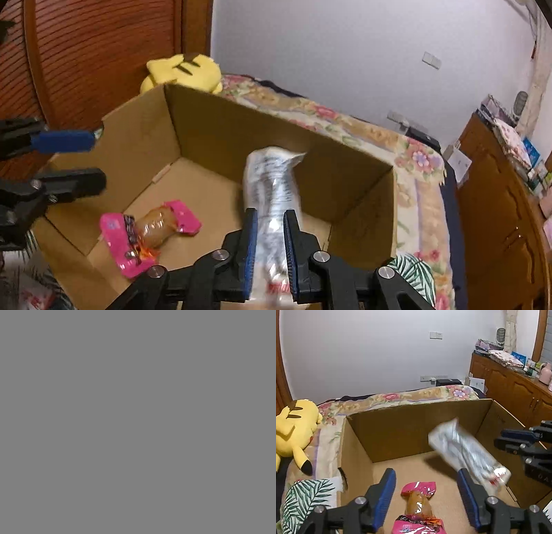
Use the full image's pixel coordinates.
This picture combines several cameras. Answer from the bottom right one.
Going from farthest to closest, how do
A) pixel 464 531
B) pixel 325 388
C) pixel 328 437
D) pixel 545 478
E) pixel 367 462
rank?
pixel 325 388 > pixel 328 437 > pixel 367 462 > pixel 464 531 > pixel 545 478

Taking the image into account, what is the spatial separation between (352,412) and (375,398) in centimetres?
22.2

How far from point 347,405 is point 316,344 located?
3.441ft

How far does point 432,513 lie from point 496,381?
1.792 m

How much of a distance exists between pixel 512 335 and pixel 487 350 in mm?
436

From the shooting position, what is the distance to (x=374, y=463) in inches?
11.92

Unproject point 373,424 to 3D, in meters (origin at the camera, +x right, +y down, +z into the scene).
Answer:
(-0.071, 0.003, 0.253)

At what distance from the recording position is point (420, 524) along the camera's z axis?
172 mm

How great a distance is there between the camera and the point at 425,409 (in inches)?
10.51

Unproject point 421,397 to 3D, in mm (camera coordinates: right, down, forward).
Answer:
(53, -186, 1107)

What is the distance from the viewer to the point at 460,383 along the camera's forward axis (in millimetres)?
1955

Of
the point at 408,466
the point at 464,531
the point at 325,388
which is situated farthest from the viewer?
the point at 325,388

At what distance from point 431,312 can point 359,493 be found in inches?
75.69

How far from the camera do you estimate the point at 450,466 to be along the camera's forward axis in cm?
29.7

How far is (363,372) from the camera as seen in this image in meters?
1.686

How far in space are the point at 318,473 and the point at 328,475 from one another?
48 mm

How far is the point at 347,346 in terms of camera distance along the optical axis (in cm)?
142.1

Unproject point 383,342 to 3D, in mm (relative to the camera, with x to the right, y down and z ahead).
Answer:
(-373, -943, 1528)

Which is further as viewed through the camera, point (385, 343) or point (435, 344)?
point (435, 344)

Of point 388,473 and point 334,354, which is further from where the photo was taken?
point 334,354

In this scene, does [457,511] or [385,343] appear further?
[385,343]

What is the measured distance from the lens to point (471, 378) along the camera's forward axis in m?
1.864

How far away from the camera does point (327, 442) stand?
70.0 cm
